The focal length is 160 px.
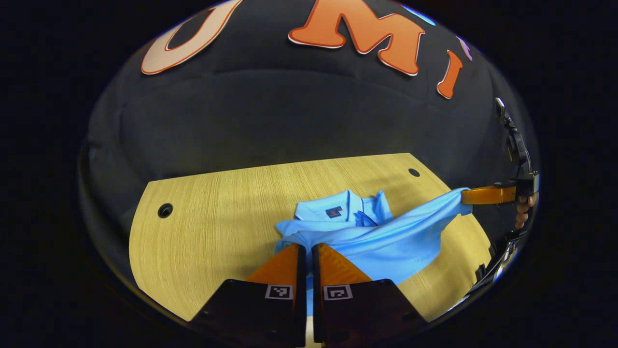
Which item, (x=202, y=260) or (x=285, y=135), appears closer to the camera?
(x=202, y=260)

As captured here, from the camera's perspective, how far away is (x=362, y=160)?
53.4cm

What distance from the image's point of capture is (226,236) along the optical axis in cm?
26.4

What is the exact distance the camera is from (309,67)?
0.747 ft

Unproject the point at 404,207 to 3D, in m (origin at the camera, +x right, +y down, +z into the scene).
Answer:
(0.270, 0.096, 0.364)

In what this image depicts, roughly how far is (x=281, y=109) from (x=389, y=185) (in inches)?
15.38

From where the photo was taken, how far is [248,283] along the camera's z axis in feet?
0.212

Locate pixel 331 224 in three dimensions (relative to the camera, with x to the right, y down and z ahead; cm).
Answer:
(5.0, 11.3, 30.7)

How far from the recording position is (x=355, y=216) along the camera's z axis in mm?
326

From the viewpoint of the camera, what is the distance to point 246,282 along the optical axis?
0.212 feet

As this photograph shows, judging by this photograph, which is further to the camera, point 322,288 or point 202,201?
point 202,201

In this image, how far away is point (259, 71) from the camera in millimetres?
214

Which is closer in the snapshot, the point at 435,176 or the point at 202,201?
the point at 202,201

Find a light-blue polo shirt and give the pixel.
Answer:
(386,241)

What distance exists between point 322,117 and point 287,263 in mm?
341

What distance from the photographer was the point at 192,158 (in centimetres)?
33.2

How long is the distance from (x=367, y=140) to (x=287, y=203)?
32.5cm

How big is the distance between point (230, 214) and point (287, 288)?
0.298 m
